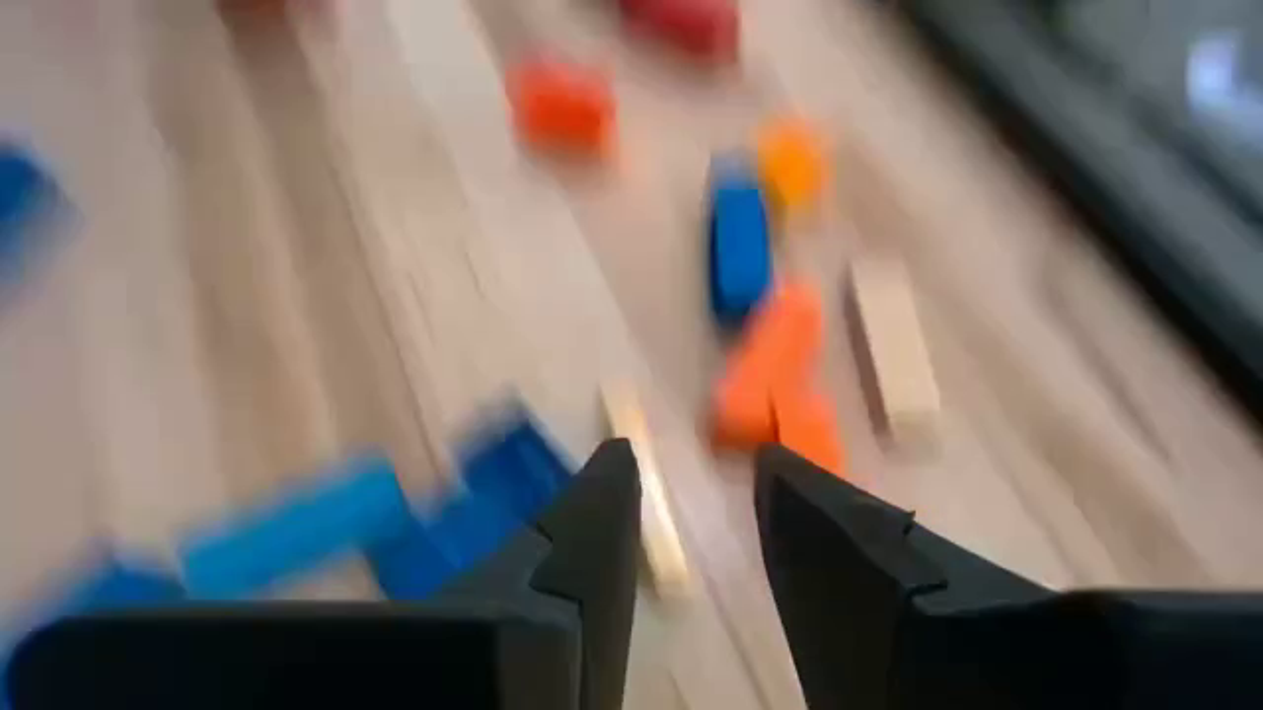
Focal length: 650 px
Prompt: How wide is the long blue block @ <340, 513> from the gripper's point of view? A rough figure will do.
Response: about 29 millimeters

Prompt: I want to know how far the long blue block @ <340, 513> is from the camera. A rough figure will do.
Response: about 233 millimeters

